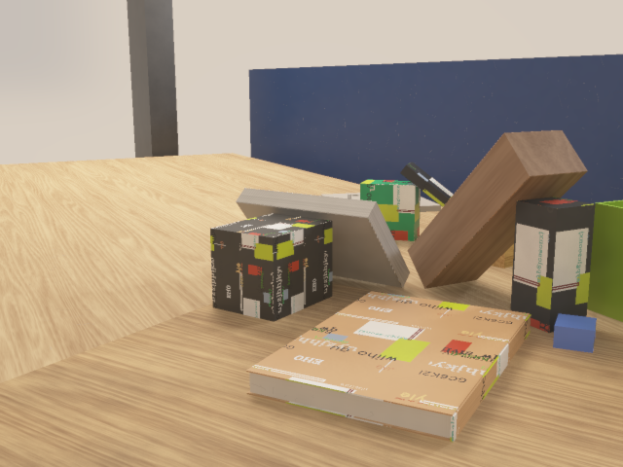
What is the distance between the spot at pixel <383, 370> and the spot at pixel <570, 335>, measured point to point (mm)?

174

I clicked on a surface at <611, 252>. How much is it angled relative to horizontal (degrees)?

90

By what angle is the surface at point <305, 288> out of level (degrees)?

90

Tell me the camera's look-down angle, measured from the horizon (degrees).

12

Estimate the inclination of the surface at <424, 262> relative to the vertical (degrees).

0

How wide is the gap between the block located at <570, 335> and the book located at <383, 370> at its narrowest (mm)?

21

